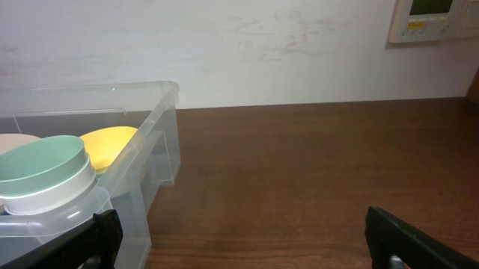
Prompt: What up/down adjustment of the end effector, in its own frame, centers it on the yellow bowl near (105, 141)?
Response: Go 10 centimeters down.

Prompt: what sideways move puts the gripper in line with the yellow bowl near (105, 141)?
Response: My estimate is 21 centimeters to the left.

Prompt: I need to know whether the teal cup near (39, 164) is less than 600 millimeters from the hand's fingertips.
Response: yes

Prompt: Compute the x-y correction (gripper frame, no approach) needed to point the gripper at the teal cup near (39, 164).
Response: Go 20 centimeters to the left and 6 centimeters down.

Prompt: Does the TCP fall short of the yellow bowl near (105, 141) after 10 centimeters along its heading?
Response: yes

